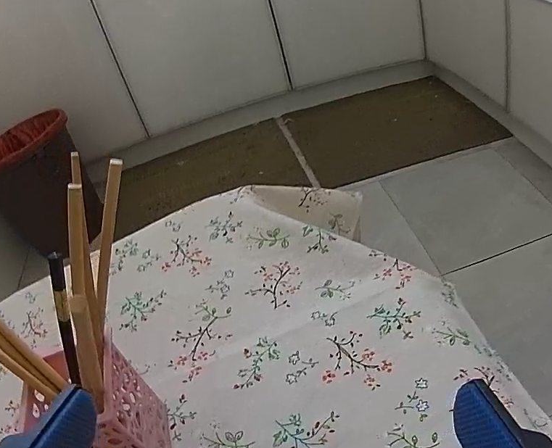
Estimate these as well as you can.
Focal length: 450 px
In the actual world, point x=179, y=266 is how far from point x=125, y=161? About 84.5 cm, straight-line.
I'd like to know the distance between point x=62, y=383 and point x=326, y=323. Close to 21.8 cm.
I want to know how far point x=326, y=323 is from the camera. It's roughly 37.1 cm from the lens.
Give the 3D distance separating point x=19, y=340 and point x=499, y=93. Just about 99.7 cm.
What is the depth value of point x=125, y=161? Somewhere near 120.6 cm.
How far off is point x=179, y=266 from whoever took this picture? Maybe 45.9 cm.
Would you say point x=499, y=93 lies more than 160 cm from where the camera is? No
